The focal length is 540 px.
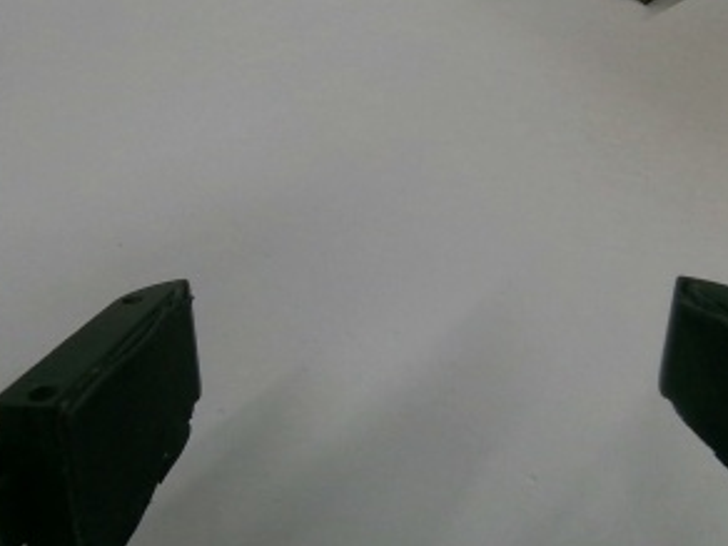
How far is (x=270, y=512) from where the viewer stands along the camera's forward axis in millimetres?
113

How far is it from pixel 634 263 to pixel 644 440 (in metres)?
0.057

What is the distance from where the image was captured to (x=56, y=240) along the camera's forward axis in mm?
150

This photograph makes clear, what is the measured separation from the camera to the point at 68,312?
13.7 cm

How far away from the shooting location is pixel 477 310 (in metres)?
0.149

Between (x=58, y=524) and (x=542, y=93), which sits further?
(x=542, y=93)

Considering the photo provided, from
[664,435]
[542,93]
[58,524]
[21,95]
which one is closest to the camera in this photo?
[58,524]

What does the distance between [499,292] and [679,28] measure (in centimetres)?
20.0

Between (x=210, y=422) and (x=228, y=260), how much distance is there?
4.7 cm

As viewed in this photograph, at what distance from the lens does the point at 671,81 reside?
229 millimetres

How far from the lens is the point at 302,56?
0.704ft

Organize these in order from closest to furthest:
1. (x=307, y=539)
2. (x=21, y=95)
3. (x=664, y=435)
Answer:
(x=307, y=539) → (x=664, y=435) → (x=21, y=95)

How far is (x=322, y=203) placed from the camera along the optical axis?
16.8 cm

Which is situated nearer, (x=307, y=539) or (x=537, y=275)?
(x=307, y=539)

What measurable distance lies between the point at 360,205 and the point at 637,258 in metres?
0.087

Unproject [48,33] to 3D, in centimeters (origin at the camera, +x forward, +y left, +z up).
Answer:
(20.8, 12.1, 9.2)

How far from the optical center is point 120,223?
6.15 inches

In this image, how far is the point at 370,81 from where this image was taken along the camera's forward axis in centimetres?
20.8

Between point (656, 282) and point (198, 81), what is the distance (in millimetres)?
170

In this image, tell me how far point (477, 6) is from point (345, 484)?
22.5 centimetres

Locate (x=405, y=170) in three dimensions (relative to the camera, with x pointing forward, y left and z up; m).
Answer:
(0.180, -0.014, 0.034)

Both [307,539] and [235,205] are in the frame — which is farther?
[235,205]

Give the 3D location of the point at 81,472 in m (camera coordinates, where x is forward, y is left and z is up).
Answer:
(0.062, 0.033, -0.023)
